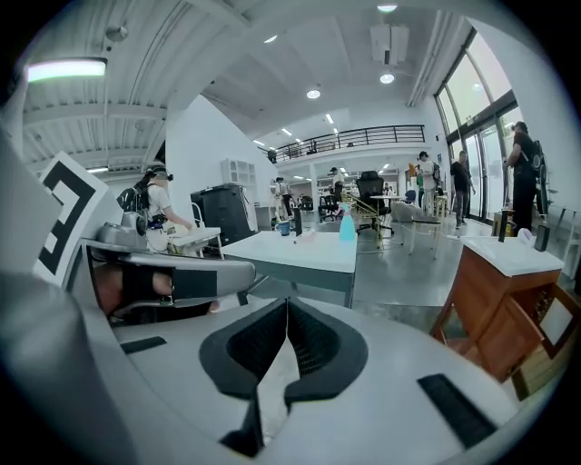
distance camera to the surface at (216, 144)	264 cm
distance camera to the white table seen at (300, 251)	60 cm
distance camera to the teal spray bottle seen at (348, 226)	66 cm
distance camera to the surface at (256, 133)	650 cm
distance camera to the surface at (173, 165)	152 cm
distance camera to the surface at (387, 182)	574 cm
